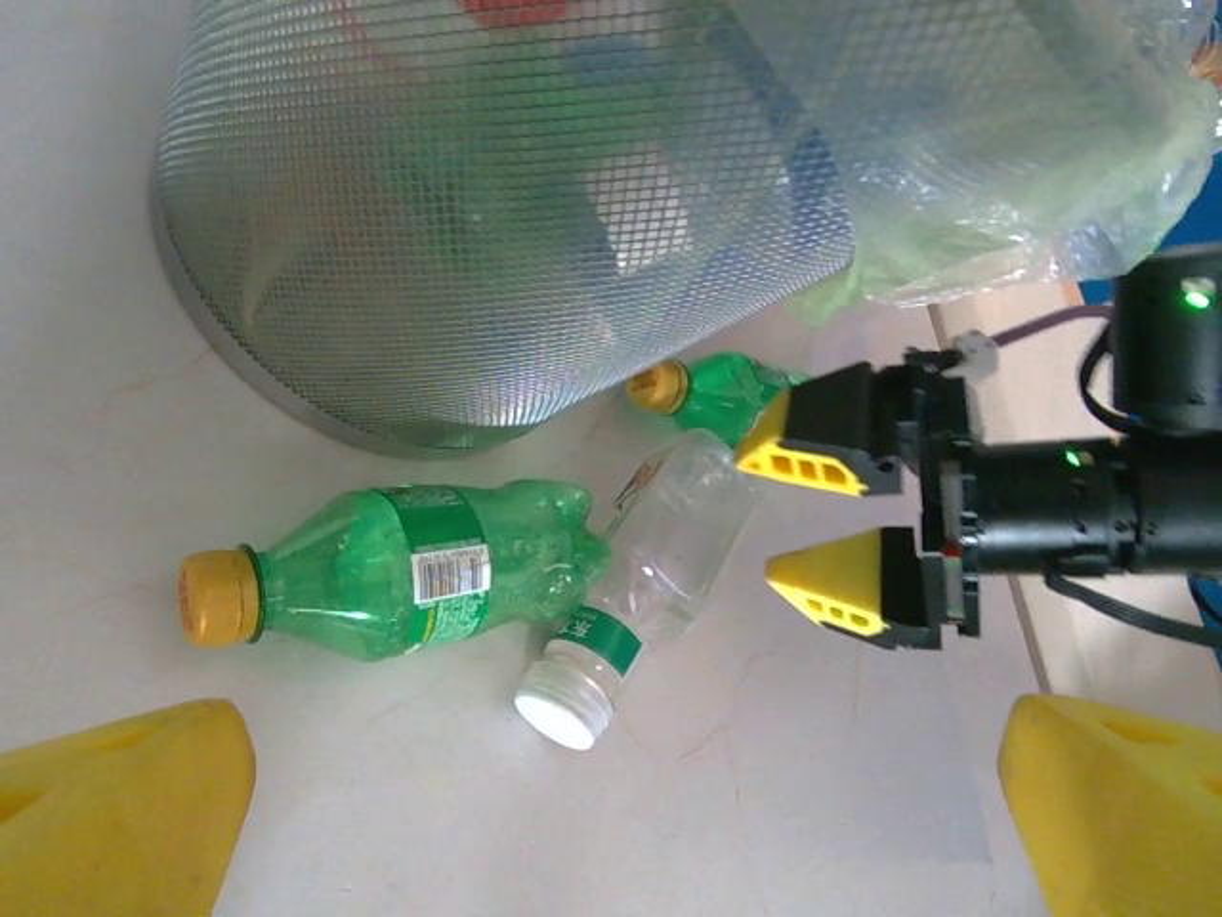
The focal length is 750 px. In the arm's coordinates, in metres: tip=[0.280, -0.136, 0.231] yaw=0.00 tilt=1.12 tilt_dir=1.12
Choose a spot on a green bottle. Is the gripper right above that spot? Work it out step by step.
Green bottle: at (411, 574)
Where the gripper would land: (176, 810)
Gap right in the image ≈ 0.041 m
Gap up in the image ≈ 0.072 m
Image right, in the arm's axes = (cos(yaw), sin(yaw)) = (cos(0.00), sin(0.00)) = (1.000, 0.000)
Image up, in the arm's axes = (-sin(yaw), cos(yaw)) = (0.000, 1.000)
Move = gap right × image right + gap up × image up = 0.041 × (1.000, 0.000) + 0.072 × (0.000, 1.000) = (0.041, 0.072) m
Goal = tip + move = (0.280, -0.136) + (0.041, 0.072) = (0.321, -0.064) m
Distance to move = √(0.041² + 0.072²) = 0.083 m
Lined up (within 0.02 m)? 0.083 ≥ 0.02, so no
